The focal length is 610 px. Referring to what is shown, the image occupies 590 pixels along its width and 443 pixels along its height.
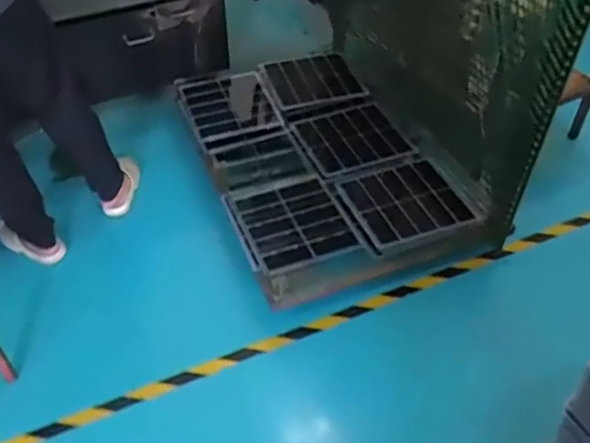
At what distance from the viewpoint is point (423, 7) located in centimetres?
162.2

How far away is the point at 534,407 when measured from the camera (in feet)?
6.282

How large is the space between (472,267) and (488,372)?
0.353 meters

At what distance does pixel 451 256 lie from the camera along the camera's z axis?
1.737m

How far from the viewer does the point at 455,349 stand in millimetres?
1832

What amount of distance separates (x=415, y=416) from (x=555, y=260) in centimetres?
62.9

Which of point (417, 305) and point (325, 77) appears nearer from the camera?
point (417, 305)

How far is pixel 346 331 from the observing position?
5.602ft

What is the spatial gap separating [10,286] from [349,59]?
4.486 ft

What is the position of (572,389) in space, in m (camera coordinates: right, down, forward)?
(0.843, 0.511, 1.888)

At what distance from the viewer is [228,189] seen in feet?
5.895

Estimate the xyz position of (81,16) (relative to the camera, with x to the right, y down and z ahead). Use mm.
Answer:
(-742, -715, 2102)

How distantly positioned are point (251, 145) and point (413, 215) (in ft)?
1.820

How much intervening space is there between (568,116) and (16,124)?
5.786 ft

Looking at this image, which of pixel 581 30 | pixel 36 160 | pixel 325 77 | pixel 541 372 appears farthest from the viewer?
pixel 325 77

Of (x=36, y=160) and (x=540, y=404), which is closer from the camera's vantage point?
(x=36, y=160)

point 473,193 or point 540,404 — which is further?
point 540,404

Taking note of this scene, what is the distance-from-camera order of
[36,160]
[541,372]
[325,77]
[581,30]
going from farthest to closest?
1. [325,77]
2. [541,372]
3. [36,160]
4. [581,30]

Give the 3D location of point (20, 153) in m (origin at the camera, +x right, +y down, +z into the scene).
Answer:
(-0.757, -0.188, 1.659)

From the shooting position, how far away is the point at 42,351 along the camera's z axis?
1709 millimetres

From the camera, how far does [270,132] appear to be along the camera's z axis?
1.926 m

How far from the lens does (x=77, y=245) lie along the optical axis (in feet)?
6.049

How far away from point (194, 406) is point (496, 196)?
976 mm
